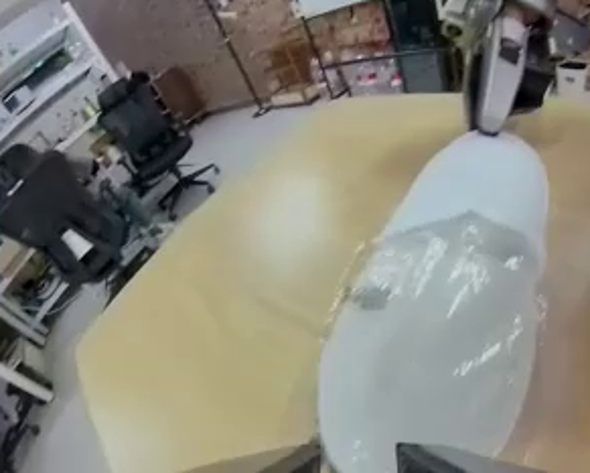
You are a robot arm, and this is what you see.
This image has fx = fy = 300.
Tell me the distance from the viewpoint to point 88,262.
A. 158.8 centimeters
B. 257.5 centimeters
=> A. 158.8 centimeters
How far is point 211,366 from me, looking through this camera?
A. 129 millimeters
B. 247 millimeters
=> B. 247 millimeters
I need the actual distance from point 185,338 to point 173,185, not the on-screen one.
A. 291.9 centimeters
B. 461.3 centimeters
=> A. 291.9 centimeters
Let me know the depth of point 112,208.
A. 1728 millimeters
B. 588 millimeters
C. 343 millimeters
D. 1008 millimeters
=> A. 1728 millimeters
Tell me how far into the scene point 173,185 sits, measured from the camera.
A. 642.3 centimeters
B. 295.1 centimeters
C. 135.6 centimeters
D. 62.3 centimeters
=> B. 295.1 centimeters
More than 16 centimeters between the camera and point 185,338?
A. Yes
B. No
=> A. Yes
